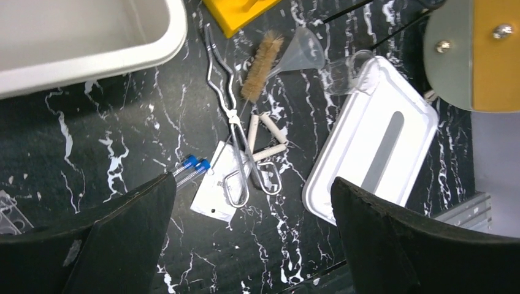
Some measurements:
Which side of the photo is the white lid not on, left or right?
[A] right
[B] left
B
Which edge of the image, right or left, is the gripper closer to than the white lid is?
[A] right
[B] left
B
